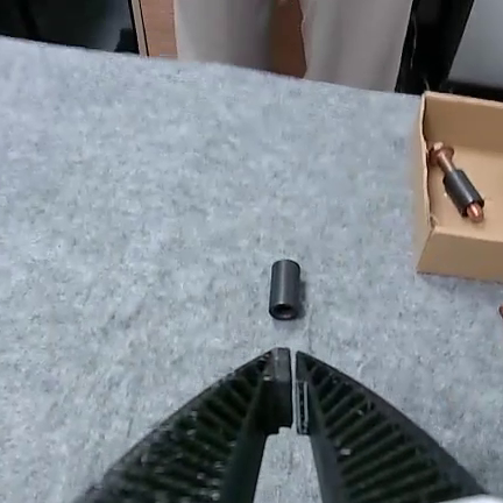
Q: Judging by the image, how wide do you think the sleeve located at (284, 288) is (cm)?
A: Probably around 1.9 cm.
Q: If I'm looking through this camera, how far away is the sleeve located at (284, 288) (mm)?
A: The sleeve located at (284, 288) sits about 314 mm away.
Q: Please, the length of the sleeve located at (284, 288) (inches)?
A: It measures roughly 1.5 in.
